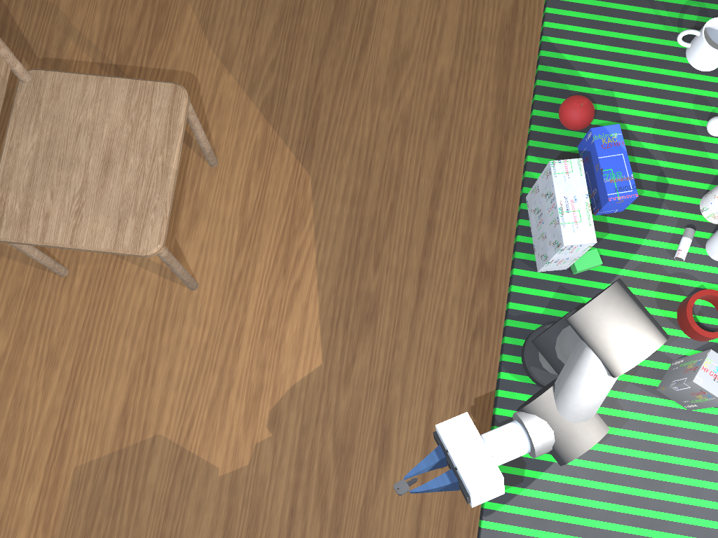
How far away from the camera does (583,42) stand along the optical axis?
1.752m

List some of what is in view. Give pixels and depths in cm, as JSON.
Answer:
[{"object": "box", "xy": [693, 381], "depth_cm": 140.2}]

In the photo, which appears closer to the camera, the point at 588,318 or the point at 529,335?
the point at 588,318

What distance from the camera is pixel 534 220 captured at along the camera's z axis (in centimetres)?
161.1

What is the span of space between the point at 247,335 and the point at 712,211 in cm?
125.1

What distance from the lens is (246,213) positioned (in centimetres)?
231.4

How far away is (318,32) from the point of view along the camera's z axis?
2454 millimetres

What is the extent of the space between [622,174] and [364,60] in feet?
3.607

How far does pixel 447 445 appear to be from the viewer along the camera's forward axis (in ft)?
4.135

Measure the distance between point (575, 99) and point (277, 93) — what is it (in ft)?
3.440

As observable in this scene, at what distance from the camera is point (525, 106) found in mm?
2399

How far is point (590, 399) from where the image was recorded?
3.967ft

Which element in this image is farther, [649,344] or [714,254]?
[714,254]

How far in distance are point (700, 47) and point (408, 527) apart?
138.3cm

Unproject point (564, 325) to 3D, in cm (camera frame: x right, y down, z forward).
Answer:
(37.1, 10.2, 141.4)

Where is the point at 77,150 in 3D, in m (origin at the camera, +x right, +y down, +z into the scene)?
(-0.670, -0.283, 1.867)

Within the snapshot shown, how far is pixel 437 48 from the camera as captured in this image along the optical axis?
2443 millimetres

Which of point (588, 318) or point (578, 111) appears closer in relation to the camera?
point (588, 318)
